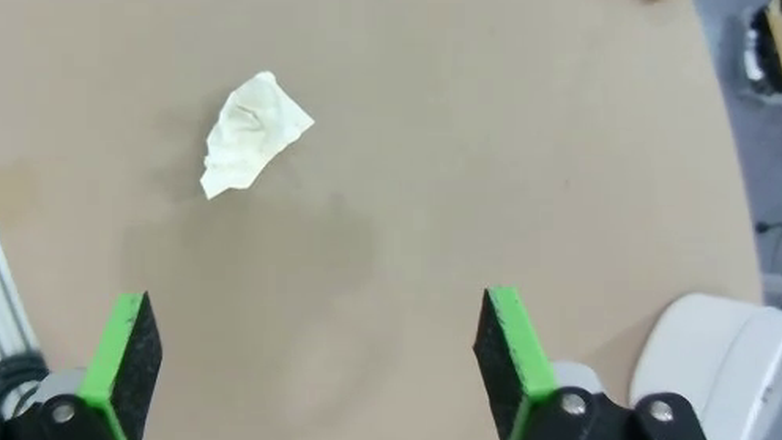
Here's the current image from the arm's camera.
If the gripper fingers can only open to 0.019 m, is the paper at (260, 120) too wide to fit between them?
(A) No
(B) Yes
(B) Yes
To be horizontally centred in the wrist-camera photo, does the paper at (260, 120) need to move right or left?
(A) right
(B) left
(A) right
